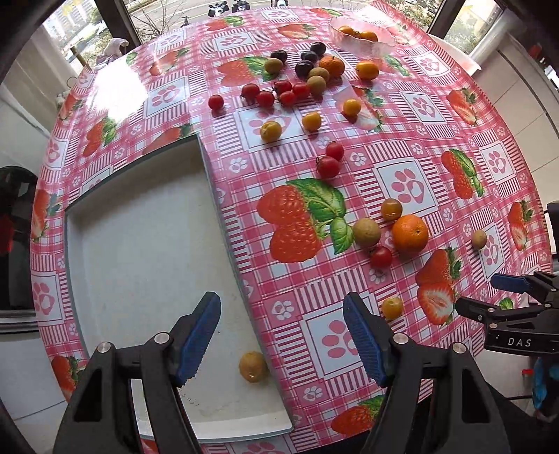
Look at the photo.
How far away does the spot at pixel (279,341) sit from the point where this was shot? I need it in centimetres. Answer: 18.2
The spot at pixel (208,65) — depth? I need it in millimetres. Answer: 246
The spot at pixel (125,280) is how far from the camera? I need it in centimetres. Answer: 18.5
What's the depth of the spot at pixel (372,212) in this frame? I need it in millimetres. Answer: 207
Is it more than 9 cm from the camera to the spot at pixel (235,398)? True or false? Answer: True.
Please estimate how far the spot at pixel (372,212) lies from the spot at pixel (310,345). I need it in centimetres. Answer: 14.4
